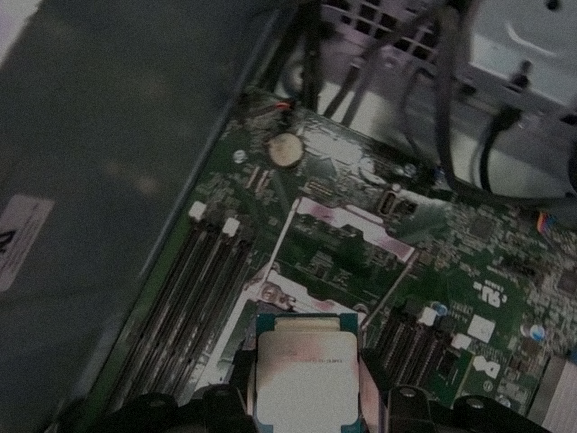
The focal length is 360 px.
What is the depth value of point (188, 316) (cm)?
~20.0 cm
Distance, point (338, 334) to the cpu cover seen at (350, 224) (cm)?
~7.3 cm
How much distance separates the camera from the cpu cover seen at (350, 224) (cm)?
~20.8 cm
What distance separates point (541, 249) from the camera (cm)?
~20.6 cm
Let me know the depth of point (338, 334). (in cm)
~15.4 cm
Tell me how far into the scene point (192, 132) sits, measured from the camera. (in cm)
~18.3 cm
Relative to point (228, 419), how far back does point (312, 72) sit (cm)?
~13.6 cm
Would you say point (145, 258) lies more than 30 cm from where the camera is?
No
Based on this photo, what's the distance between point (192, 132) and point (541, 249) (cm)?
~20.7 cm
